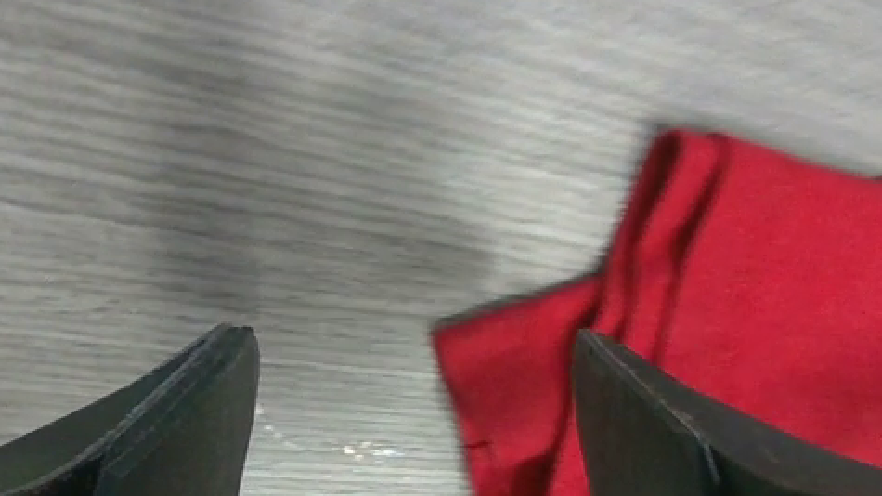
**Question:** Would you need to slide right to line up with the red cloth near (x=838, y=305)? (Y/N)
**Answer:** Y.

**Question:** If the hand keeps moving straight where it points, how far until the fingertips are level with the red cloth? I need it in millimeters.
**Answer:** 35

